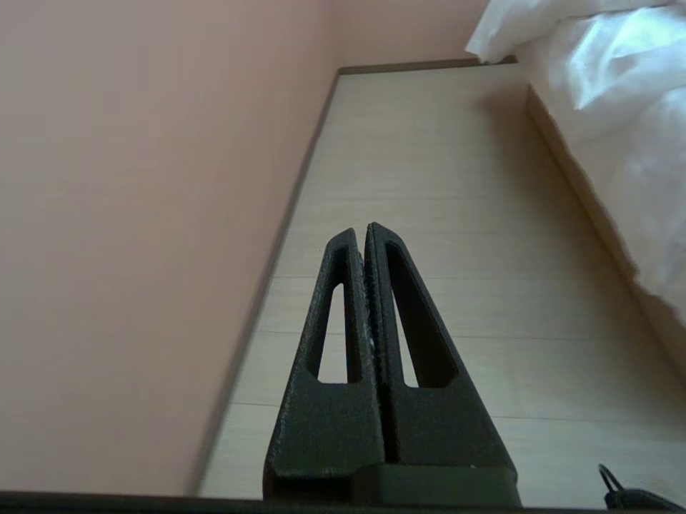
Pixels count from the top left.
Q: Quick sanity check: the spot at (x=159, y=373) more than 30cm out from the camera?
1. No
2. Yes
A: 2.
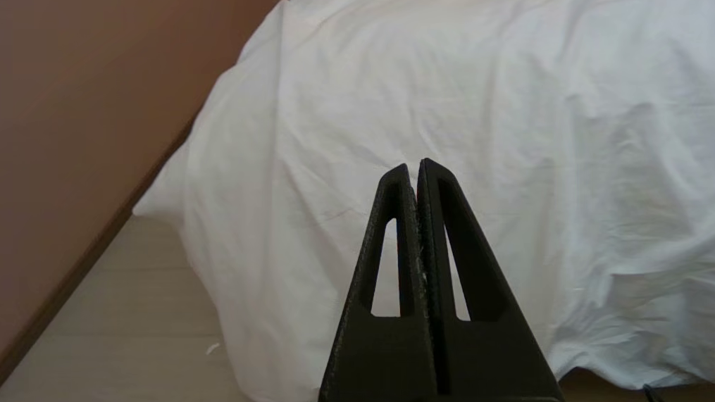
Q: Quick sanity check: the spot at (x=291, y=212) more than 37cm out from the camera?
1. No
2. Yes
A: 2.
